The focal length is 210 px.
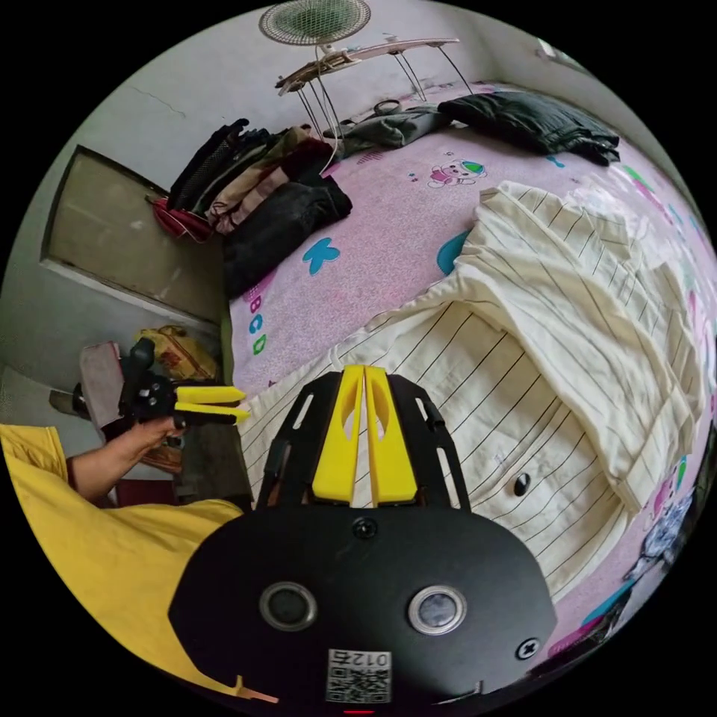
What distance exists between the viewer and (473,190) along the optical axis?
0.794 ft

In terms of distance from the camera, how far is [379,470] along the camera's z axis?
6.4cm

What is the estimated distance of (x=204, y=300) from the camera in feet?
4.482

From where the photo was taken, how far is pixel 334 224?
1.170 feet

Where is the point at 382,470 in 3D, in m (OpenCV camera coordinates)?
(0.008, 0.035, 0.064)

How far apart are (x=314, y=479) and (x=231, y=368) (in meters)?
0.401

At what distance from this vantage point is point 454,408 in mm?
188

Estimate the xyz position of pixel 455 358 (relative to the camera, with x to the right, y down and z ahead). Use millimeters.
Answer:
(99, -6, 198)

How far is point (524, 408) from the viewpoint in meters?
0.160

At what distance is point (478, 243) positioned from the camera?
19.0 centimetres

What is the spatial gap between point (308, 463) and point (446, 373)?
0.564ft

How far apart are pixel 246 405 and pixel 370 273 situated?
0.295m

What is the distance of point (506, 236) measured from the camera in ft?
0.562

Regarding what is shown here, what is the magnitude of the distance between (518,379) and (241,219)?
89.0 centimetres

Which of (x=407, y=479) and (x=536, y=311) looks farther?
(x=536, y=311)

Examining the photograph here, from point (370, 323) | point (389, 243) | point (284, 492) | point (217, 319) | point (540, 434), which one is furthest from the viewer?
point (217, 319)

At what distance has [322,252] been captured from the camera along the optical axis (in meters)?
0.346

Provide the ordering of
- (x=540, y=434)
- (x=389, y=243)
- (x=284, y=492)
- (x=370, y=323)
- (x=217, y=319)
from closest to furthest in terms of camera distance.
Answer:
(x=284, y=492)
(x=540, y=434)
(x=370, y=323)
(x=389, y=243)
(x=217, y=319)

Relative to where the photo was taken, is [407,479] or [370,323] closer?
[407,479]

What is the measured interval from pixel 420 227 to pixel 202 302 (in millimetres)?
1759

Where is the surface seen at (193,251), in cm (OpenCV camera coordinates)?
(-107.0, -73.8, 99.4)

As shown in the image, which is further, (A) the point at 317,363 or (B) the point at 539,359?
(A) the point at 317,363

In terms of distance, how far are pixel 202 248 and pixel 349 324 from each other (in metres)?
1.424
